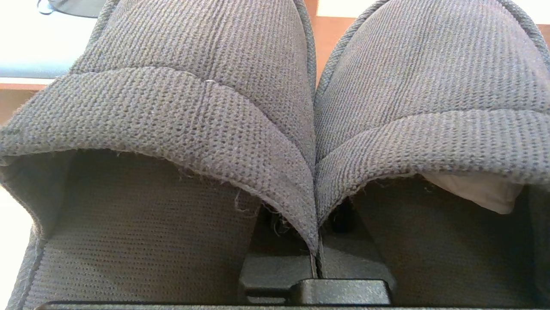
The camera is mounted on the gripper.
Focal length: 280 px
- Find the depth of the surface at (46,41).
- 0.639 meters
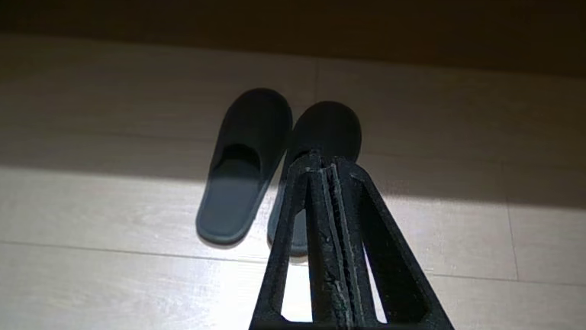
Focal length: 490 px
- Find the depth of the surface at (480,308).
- 0.686 meters
